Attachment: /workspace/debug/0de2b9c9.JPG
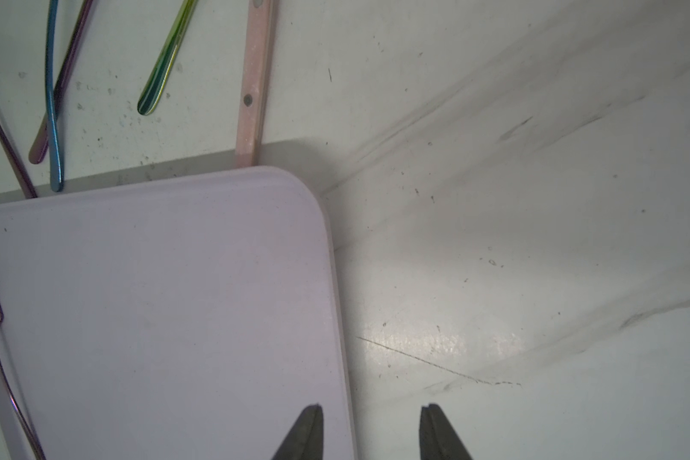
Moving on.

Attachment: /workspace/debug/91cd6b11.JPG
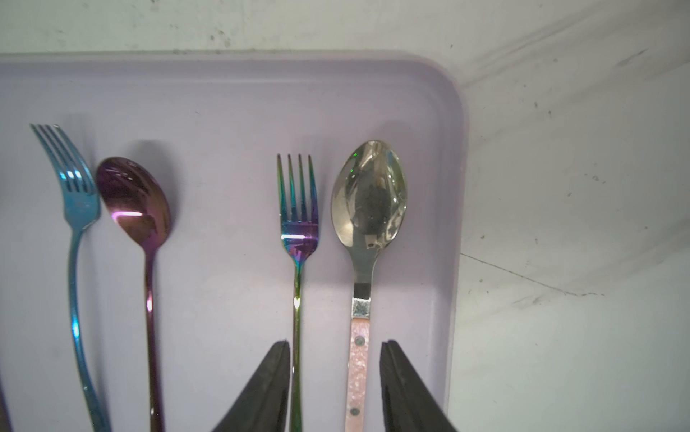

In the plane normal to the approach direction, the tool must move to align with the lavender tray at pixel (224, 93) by 6.7 cm left and 8.5 cm up.
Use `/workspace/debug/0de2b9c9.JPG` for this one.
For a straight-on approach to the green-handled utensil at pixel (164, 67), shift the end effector 13.5 cm left and 10.7 cm up.
